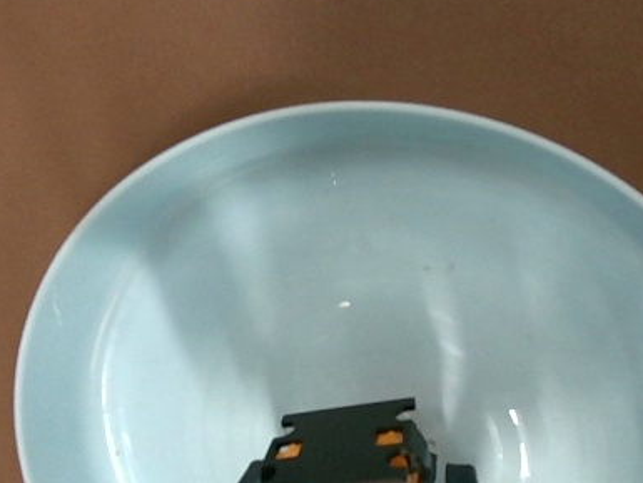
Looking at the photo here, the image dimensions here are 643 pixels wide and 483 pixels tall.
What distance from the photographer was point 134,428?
0.18 metres

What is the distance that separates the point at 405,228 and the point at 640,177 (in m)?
0.05

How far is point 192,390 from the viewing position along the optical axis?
0.570 feet

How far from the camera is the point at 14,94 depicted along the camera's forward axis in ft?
0.56

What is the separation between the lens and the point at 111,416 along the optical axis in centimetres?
18.0

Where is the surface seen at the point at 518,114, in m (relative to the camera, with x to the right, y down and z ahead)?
(0.043, -0.028, 0.140)

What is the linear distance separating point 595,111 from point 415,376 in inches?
2.95

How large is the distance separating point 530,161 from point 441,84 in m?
0.03

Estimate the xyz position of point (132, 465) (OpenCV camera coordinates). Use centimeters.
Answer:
(-5.2, 6.2, 18.4)

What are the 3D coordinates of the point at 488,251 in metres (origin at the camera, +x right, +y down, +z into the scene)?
(0.038, 0.002, 0.144)

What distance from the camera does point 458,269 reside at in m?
0.15

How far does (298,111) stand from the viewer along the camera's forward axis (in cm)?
13.5

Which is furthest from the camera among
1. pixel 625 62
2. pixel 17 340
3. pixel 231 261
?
pixel 17 340

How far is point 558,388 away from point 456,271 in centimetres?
3.8

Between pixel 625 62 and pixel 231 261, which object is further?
pixel 231 261

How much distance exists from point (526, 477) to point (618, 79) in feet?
0.32

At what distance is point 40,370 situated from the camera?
16.8 cm

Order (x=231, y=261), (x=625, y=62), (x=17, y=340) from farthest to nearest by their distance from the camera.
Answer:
(x=17, y=340), (x=231, y=261), (x=625, y=62)

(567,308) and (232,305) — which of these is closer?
(567,308)

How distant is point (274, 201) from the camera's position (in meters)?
0.15

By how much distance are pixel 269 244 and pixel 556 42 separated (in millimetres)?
79

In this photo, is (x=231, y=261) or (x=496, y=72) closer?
(x=496, y=72)

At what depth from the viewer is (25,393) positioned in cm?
16.8
